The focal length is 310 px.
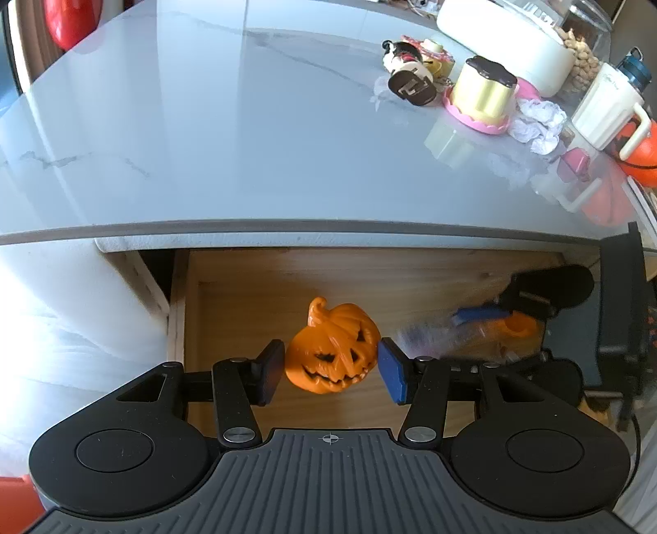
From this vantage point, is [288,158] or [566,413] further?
[288,158]

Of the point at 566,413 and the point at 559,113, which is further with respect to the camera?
the point at 559,113

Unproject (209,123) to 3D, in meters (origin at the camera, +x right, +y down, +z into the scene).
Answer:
(-0.059, -0.072, 0.129)

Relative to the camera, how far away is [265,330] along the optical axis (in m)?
0.248

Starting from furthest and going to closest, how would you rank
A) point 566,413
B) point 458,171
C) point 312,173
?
point 458,171
point 312,173
point 566,413

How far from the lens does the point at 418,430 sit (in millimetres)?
61

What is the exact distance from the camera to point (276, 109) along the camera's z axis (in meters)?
0.144

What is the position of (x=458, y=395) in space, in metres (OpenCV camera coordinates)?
(0.040, 0.039, 0.085)

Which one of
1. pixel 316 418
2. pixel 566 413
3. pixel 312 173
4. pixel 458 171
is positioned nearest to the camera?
pixel 566 413

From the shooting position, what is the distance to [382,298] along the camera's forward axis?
0.283 metres

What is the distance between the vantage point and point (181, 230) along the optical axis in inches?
4.01

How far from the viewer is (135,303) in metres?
0.138

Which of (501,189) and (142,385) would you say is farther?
(501,189)

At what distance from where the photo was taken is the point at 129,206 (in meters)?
0.098

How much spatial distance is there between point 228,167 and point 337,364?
0.303 ft

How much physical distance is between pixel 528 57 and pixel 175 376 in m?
0.512

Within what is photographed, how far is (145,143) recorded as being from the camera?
11.5 centimetres

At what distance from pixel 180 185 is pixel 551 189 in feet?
0.771

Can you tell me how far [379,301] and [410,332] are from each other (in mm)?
42

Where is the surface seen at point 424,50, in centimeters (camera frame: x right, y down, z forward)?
(8.4, -19.7, 21.4)

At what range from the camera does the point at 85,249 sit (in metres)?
0.096

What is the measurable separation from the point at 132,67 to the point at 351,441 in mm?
253

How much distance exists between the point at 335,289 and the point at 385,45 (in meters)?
0.212
